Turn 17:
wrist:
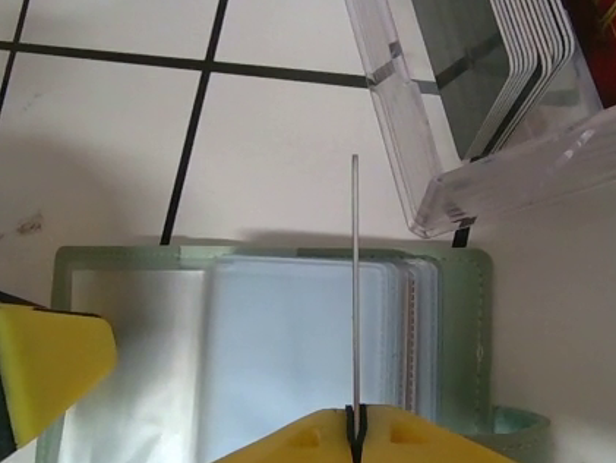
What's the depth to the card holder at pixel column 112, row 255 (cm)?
around 20.7 cm
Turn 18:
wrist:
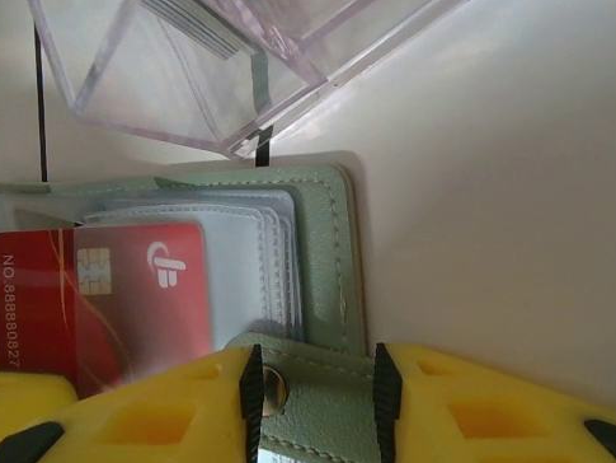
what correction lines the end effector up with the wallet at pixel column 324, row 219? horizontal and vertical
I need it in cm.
right by 0.1 cm and up by 2.2 cm
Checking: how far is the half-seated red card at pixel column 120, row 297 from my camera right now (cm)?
around 12.1 cm
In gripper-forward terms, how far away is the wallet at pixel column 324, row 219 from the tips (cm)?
around 1.8 cm
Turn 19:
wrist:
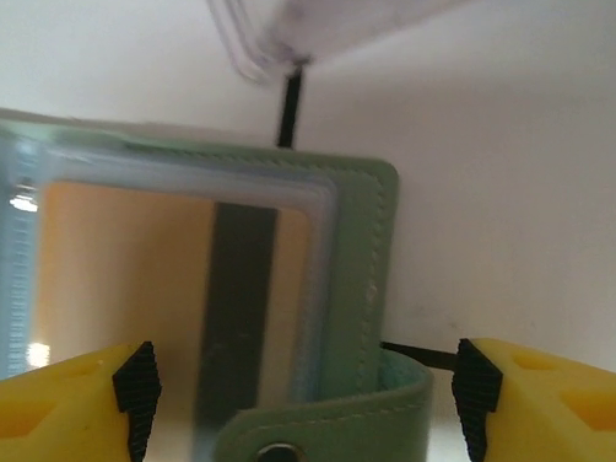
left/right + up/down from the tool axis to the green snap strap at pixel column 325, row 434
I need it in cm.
right by 0.4 cm and down by 0.8 cm
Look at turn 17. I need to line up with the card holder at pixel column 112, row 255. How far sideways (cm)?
left by 8.6 cm
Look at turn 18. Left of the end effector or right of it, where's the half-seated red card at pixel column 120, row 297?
left
